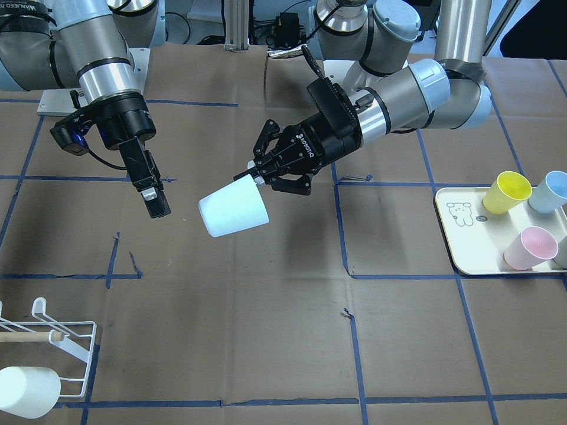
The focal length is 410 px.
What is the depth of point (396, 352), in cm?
79.5
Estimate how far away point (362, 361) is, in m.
0.779
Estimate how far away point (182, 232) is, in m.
0.900
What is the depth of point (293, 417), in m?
0.726
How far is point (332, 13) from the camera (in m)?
0.885
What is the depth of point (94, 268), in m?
0.848
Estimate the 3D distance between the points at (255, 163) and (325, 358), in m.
0.409
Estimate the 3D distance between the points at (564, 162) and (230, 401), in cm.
99.6
